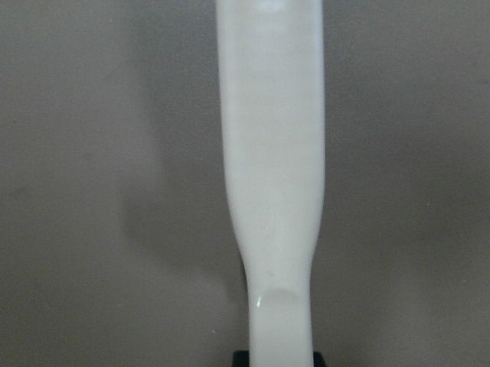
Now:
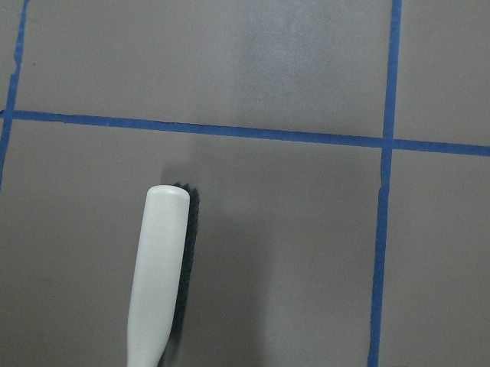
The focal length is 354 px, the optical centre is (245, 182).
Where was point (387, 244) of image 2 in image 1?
out of view
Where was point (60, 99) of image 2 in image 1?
out of view
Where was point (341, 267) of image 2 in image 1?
out of view
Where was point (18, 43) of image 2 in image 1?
out of view
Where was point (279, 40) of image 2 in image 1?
out of view
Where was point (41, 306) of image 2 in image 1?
[25, 236]
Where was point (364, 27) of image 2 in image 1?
out of view
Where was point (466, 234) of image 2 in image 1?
out of view
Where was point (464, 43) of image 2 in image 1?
out of view
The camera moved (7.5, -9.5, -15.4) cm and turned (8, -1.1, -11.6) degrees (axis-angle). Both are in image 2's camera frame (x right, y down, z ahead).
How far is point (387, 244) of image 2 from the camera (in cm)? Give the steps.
In image 1: out of view, so can't triangulate
Depth by eye ≈ 34.7 cm
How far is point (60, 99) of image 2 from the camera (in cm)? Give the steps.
In image 1: out of view, so can't triangulate
Depth by eye ≈ 38.5 cm
